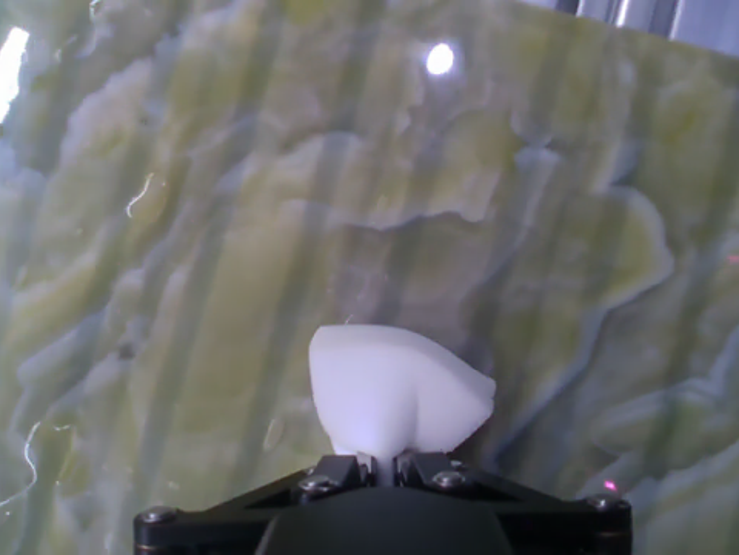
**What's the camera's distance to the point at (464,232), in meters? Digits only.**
0.278

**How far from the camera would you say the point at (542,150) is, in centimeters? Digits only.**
27.7

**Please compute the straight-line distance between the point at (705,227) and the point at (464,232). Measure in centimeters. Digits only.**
9.4

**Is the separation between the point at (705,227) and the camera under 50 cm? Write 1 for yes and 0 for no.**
1

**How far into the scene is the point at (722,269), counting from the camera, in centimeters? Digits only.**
26.8

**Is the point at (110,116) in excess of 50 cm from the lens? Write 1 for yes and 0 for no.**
0

